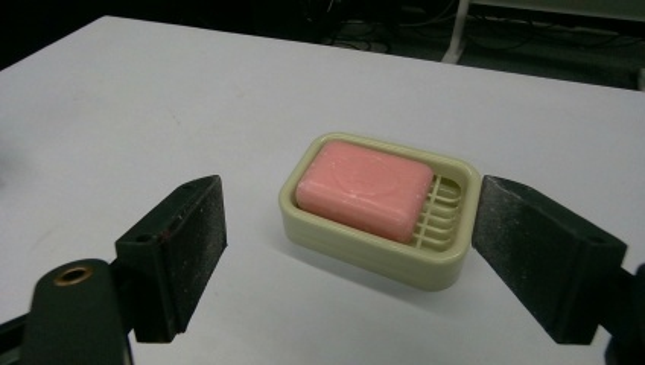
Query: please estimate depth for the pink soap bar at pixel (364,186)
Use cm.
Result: 20.3 cm.
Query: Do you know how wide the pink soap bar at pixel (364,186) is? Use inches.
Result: 2.1 in.
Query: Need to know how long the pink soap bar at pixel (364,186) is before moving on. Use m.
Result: 0.075 m.
